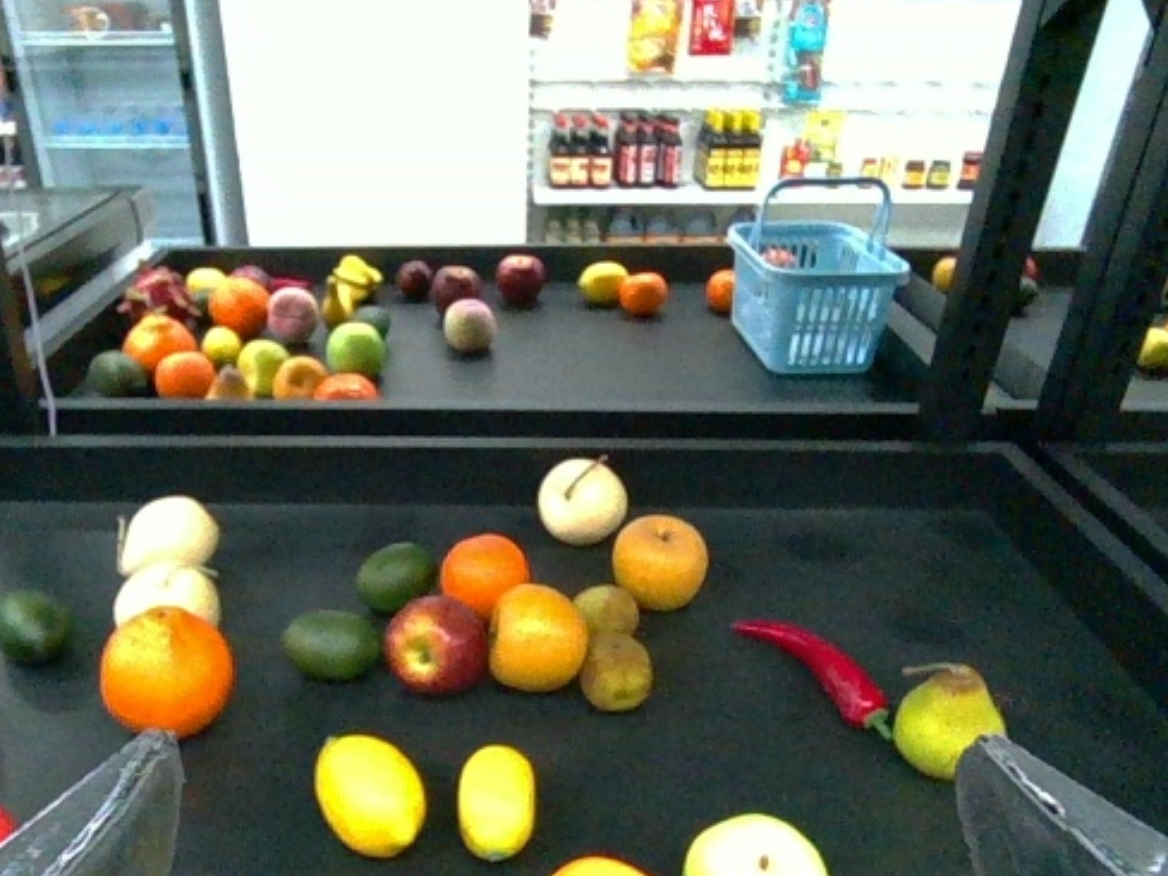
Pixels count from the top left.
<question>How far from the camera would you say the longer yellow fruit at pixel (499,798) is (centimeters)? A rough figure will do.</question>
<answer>61 cm</answer>
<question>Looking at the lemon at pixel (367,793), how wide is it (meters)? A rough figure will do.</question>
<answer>0.07 m</answer>
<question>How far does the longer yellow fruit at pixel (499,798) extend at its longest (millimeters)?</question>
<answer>75 mm</answer>
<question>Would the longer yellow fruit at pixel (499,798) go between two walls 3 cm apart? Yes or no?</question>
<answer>No</answer>
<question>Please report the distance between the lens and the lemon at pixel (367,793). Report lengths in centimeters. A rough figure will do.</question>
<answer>61 cm</answer>
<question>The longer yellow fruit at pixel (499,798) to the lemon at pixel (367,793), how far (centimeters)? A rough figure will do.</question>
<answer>8 cm</answer>
